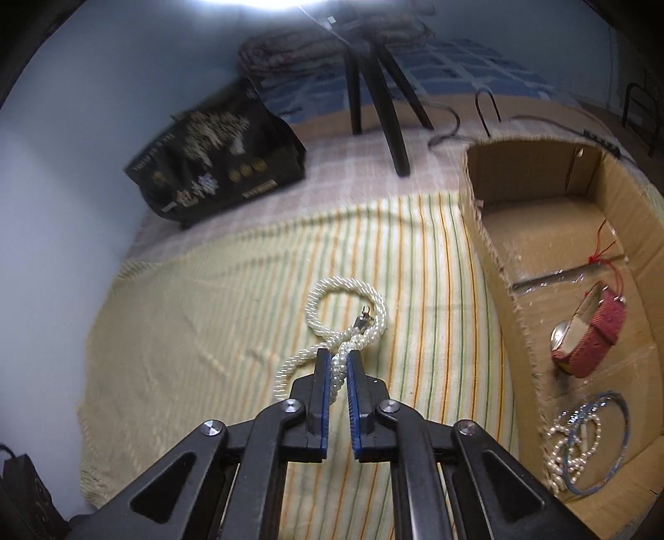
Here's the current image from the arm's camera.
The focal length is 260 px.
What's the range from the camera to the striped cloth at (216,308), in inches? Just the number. 9.3
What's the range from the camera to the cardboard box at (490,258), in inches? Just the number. 4.5
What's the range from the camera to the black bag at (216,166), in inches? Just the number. 10.6
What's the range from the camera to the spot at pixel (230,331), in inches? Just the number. 8.6
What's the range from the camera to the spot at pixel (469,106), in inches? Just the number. 10.9
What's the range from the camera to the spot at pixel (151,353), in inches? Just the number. 9.6
